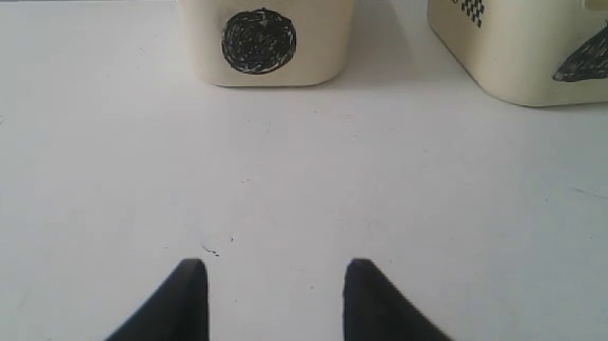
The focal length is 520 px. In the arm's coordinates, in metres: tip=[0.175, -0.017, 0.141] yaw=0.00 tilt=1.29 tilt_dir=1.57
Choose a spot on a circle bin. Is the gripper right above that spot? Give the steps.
Circle bin: pixel (262, 7)
Going straight down, the gripper lands: below the picture
Offset right in the picture ≈ -0.007 m
Offset up in the picture ≈ 0.352 m
Picture right, in the arm's axes = (cos(yaw), sin(yaw)) = (cos(0.00), sin(0.00)) = (1.000, 0.000)
Picture up, in the arm's axes = (-sin(yaw), cos(yaw)) = (0.000, 1.000)
Move = offset right × picture right + offset up × picture up = -0.007 × (1.000, 0.000) + 0.352 × (0.000, 1.000) = (-0.007, 0.352) m
New position = tip + move = (0.175, -0.017) + (-0.007, 0.352) = (0.168, 0.335) m
Length of the move = √((-0.007)² + 0.352²) = 0.352 m
Lined up (within 0.02 m)? 0.352 ≥ 0.02, so no
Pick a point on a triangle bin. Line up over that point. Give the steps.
Triangle bin: pixel (524, 23)
Going straight down, the gripper lands: below the picture
Offset right in the picture ≈ 0.201 m
Offset up in the picture ≈ 0.321 m
Picture right, in the arm's axes = (cos(yaw), sin(yaw)) = (cos(0.00), sin(0.00)) = (1.000, 0.000)
Picture up, in the arm's axes = (-sin(yaw), cos(yaw)) = (0.000, 1.000)
Move = offset right × picture right + offset up × picture up = 0.201 × (1.000, 0.000) + 0.321 × (0.000, 1.000) = (0.201, 0.321) m
New position = tip + move = (0.175, -0.017) + (0.201, 0.321) = (0.376, 0.304) m
Length of the move = √(0.201² + 0.321²) = 0.379 m
Lined up already (within 0.02 m)? 0.379 ≥ 0.02, so no
